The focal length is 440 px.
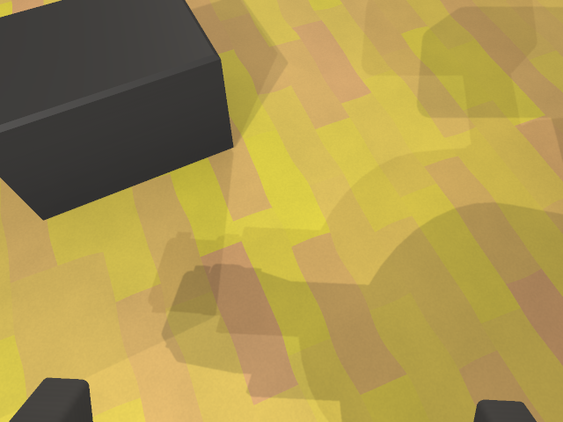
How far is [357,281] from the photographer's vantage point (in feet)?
0.503

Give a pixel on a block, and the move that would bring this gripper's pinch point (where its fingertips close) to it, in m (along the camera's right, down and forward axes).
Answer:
(105, 98), offset (-0.053, -0.075, 0.044)

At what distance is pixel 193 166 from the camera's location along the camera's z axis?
0.579 feet

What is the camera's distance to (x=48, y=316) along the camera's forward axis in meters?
0.147

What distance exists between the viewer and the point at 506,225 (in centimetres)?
16.4

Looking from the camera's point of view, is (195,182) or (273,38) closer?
(195,182)

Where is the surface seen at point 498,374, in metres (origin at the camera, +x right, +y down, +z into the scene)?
(0.068, 0.051, 0.139)

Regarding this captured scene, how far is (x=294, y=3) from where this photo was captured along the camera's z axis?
0.227 m

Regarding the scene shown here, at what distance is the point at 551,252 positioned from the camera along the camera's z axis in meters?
0.159

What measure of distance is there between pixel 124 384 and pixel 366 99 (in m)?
0.146

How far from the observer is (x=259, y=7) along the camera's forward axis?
22.5cm

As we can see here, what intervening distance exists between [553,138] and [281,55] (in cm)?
12.4

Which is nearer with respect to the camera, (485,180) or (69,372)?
(69,372)

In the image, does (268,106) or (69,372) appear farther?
(268,106)

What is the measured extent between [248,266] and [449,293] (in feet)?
0.229

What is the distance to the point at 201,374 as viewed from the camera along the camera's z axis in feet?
0.453

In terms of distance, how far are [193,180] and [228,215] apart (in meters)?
0.022

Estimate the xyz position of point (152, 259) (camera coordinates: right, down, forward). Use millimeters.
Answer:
(-46, 17, 157)
